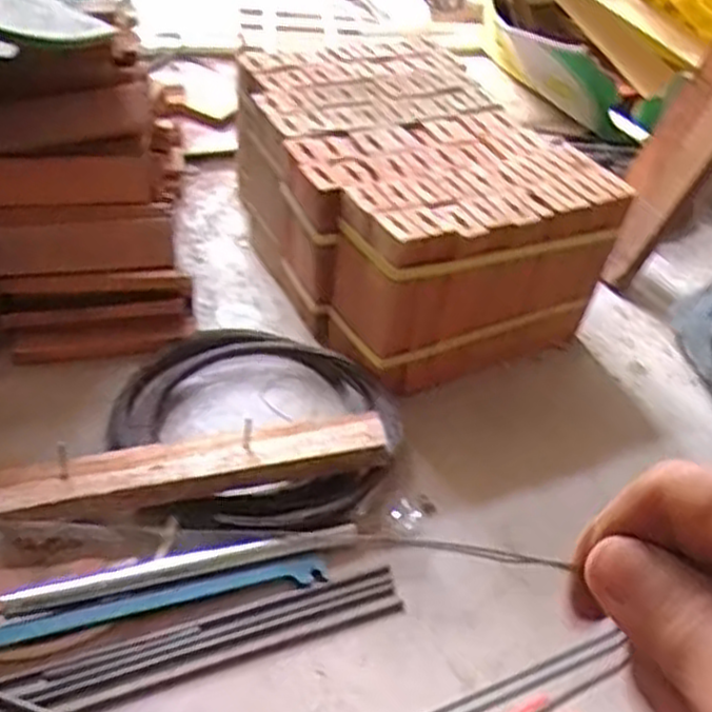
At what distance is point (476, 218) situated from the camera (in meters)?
1.005

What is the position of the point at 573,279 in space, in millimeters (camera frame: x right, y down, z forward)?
(295, -104, 1134)

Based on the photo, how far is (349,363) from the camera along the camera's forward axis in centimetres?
108.4

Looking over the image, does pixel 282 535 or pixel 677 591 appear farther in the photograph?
pixel 282 535

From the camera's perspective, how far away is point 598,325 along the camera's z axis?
1.243 m

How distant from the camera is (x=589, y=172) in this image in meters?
1.106

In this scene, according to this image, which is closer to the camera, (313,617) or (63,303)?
(313,617)

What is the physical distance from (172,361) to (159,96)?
695 mm

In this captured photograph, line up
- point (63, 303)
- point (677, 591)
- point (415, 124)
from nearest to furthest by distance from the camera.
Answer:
point (677, 591) < point (63, 303) < point (415, 124)

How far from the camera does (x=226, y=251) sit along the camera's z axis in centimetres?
133.1

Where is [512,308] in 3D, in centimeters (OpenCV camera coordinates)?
(20.7, -6.3, 110.6)

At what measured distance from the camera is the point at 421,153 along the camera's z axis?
1.130 metres

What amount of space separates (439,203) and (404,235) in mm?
86

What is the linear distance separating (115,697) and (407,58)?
41.85 inches

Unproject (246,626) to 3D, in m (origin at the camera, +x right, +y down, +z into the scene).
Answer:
(-0.107, 0.264, 0.811)

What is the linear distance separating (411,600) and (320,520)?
12.5 cm

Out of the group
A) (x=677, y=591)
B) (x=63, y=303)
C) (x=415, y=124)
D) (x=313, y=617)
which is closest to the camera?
(x=677, y=591)

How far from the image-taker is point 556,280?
1115mm

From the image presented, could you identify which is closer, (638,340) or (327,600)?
(327,600)

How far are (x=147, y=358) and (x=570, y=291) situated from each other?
22.75 inches

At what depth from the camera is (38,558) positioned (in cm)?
83.0

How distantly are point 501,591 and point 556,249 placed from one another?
443 mm

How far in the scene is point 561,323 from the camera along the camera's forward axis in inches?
46.75
